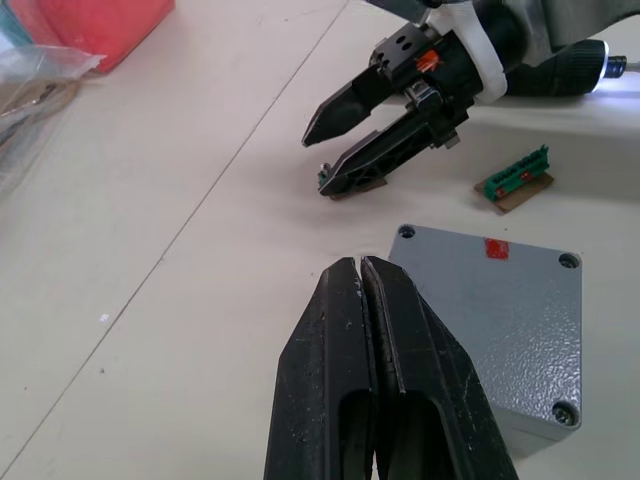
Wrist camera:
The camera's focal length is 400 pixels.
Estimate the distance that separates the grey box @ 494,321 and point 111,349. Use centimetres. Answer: 22.4
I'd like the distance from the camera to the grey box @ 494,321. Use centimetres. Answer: 15.1
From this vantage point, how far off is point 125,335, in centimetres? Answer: 25.0
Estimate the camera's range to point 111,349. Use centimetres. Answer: 24.6
